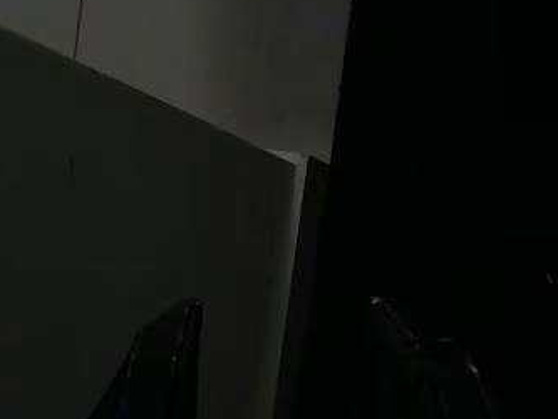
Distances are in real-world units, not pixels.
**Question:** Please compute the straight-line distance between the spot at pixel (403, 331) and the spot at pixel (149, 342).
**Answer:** approx. 0.03 metres

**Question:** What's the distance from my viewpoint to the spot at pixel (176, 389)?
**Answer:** approx. 0.08 metres

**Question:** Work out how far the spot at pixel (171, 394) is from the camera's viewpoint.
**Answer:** approx. 0.08 metres

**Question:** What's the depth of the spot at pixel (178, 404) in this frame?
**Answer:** approx. 0.08 metres

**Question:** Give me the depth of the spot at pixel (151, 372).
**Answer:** approx. 0.08 metres

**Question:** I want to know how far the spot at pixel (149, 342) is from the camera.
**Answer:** approx. 0.08 metres

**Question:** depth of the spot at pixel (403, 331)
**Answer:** approx. 0.09 metres

